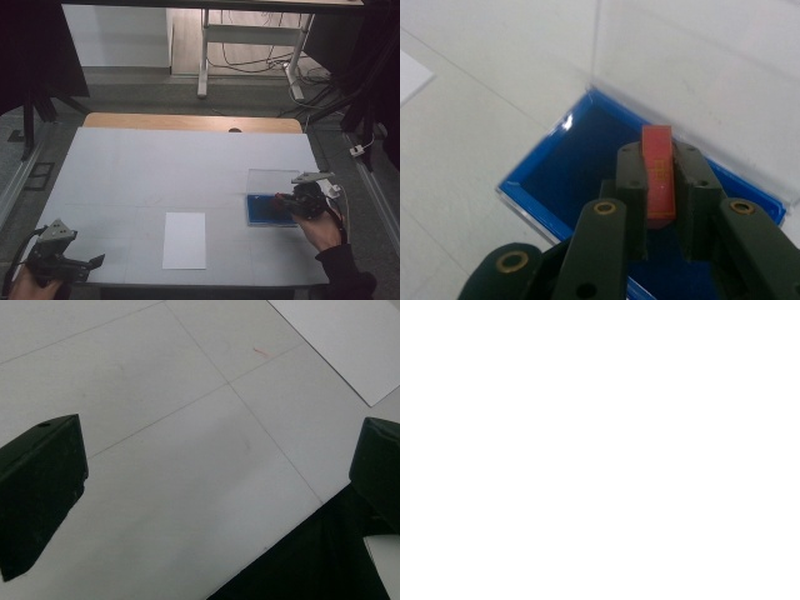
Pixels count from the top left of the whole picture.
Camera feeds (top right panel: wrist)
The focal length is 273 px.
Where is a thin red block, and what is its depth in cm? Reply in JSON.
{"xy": [658, 171], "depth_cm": 9.5}
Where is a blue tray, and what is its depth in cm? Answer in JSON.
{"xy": [555, 169], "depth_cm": 15.4}
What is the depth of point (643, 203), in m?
0.078
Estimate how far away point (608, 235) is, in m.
0.061
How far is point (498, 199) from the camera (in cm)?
16.5
